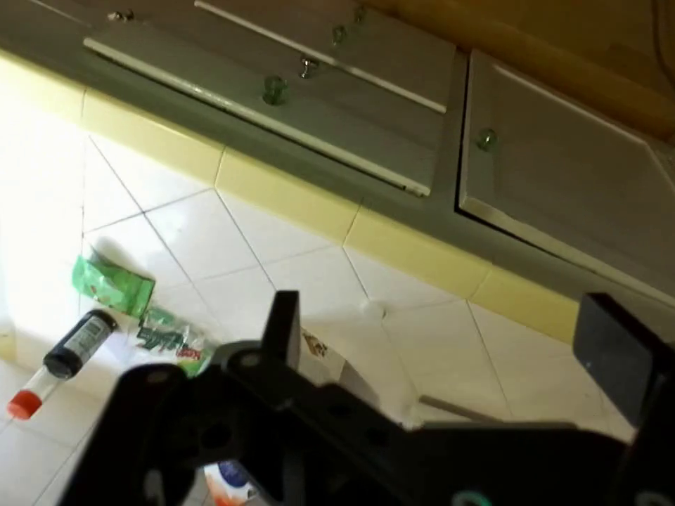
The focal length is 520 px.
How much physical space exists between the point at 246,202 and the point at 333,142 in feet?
0.426

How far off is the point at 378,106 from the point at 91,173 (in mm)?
398

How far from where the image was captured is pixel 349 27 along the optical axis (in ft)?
3.302

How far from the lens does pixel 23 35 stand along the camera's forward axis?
57.7 cm

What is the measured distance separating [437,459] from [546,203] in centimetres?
66.1

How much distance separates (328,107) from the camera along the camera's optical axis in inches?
27.03

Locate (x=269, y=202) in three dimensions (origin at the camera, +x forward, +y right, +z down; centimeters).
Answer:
(55.8, -7.3, -5.5)

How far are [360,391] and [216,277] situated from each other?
0.250 metres

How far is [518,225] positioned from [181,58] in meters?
0.465

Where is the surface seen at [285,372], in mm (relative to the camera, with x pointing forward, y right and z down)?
(112, -11, 26)

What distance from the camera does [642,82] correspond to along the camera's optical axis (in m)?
1.166

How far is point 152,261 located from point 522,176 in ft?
1.679

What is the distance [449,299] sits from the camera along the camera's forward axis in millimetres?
580

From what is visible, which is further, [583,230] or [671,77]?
[671,77]

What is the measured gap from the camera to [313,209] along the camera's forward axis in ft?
1.806

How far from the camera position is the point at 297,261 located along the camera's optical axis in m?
0.599

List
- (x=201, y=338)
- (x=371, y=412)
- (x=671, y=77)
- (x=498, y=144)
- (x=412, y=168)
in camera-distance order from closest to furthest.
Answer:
(x=371, y=412)
(x=412, y=168)
(x=201, y=338)
(x=498, y=144)
(x=671, y=77)

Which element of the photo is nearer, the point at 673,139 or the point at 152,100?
the point at 152,100

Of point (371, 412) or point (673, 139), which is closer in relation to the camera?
point (371, 412)

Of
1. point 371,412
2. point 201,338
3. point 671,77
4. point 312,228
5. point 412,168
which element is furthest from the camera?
point 671,77

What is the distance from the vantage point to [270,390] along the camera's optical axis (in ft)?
0.339

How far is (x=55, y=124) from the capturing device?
565 millimetres

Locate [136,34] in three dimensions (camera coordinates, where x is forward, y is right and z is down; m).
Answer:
(0.662, -0.258, -0.280)
